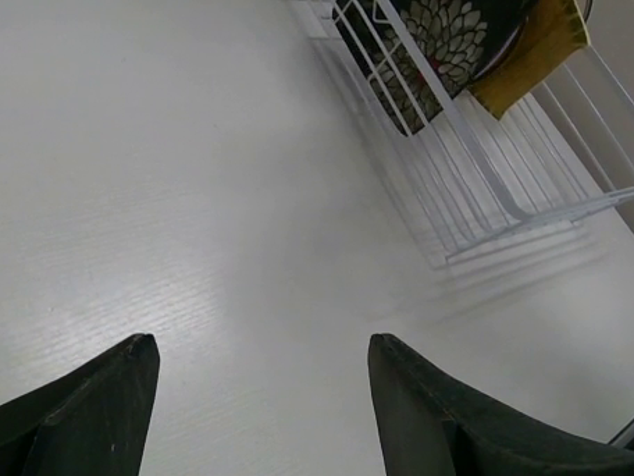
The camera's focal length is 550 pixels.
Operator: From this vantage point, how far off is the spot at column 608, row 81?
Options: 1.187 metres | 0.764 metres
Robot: 0.764 metres
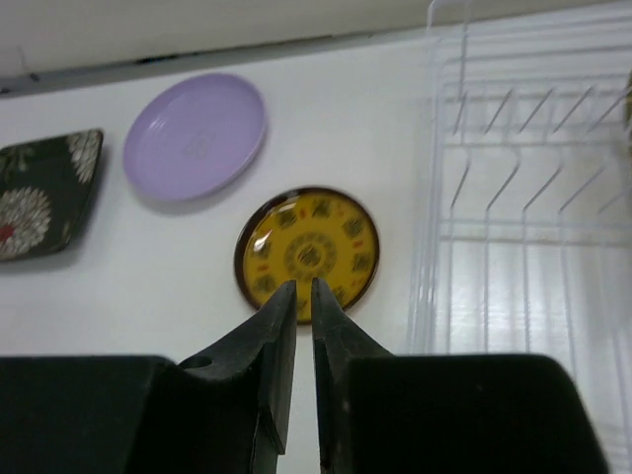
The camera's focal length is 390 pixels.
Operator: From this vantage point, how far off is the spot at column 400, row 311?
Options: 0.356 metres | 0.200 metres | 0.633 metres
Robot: 0.356 metres
